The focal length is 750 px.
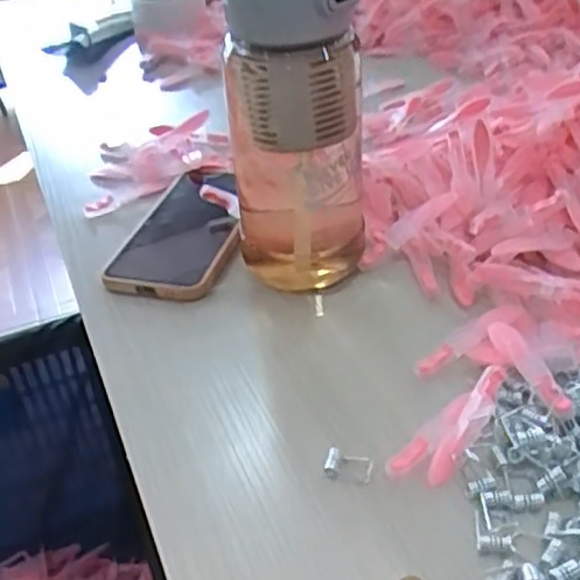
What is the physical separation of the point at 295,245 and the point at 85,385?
26.71 inches

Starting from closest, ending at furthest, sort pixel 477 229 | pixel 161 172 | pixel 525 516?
1. pixel 525 516
2. pixel 477 229
3. pixel 161 172

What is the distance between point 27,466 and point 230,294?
0.77 m

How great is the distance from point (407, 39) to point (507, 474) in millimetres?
589

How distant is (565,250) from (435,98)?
0.907 ft

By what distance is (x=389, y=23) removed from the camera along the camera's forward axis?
84.4cm

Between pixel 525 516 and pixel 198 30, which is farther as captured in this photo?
pixel 198 30

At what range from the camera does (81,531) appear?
3.939ft

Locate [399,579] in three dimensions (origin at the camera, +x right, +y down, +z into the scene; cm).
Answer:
(4.8, 12.6, 31.9)

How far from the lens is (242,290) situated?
507 millimetres

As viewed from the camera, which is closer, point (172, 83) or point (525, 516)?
point (525, 516)

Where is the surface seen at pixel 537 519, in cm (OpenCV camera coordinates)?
(11.2, 10.4, 33.5)

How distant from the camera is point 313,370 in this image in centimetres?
44.1

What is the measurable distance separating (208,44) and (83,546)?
0.80 metres

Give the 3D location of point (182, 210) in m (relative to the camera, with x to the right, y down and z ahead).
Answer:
(-0.080, -0.059, 0.565)

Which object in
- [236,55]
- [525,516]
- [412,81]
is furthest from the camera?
[412,81]

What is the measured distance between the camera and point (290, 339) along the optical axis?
18.23 inches

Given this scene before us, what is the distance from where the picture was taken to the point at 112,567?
3.577 ft

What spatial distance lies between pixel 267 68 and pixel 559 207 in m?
0.20

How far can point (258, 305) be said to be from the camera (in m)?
0.49

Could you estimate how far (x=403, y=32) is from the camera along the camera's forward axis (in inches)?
32.81

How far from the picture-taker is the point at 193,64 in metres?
0.83

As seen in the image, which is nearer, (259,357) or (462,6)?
(259,357)
